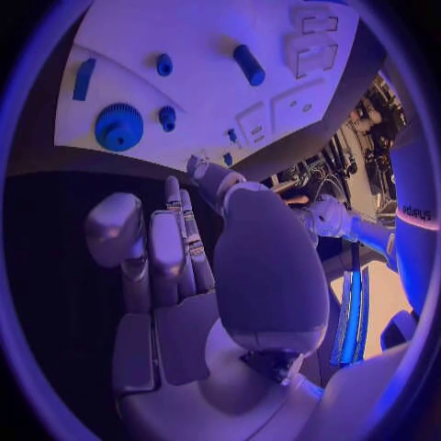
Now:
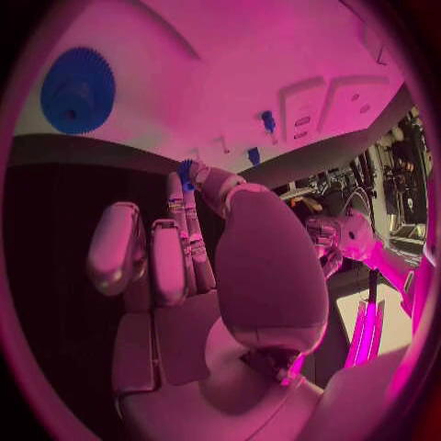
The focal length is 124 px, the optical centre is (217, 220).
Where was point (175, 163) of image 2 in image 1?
[171, 170]
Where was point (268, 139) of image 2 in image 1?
[235, 146]
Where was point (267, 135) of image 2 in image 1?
[232, 144]
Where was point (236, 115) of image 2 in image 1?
[210, 135]
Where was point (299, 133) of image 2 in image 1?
[257, 138]
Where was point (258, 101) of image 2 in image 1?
[222, 125]
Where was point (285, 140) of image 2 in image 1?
[248, 144]
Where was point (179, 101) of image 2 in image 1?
[175, 132]
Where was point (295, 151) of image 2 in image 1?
[261, 150]
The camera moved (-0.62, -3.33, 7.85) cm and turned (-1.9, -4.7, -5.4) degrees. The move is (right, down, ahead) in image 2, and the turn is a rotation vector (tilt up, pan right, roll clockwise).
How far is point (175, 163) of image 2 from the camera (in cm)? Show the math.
Same point in image 1: (171, 170)
Lens distortion: too large to triangulate
Depth by eye ~ 21.0 cm
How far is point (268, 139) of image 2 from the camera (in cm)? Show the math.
Same point in image 1: (235, 146)
Lens distortion: too large to triangulate
Depth by eye ~ 17.9 cm
